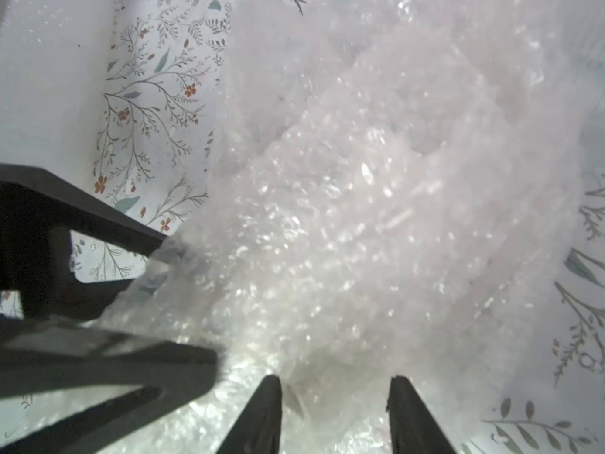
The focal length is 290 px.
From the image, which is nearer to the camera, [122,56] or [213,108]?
[213,108]

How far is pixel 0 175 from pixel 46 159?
210 millimetres

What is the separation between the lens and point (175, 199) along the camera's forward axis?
26.6cm

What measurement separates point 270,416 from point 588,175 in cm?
17.9

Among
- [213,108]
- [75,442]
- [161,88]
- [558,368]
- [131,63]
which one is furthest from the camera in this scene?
[131,63]

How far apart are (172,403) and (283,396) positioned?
0.035 metres

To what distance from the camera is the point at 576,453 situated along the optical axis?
4.37 inches

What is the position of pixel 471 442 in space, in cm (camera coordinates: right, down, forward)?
(8.0, 9.4, 12.9)

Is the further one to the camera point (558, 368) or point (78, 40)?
point (78, 40)

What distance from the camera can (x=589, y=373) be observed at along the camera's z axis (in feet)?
0.378

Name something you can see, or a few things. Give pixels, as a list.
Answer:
- crinkled wrap (373, 225)

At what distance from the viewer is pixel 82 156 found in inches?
12.83

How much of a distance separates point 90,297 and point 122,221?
41 mm

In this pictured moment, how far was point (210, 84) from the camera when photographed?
290 millimetres

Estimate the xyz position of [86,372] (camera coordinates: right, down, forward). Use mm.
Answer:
(-52, 33, 79)

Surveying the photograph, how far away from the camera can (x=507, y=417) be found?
0.409 ft

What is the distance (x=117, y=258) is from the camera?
275mm

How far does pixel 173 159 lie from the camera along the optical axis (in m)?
0.283
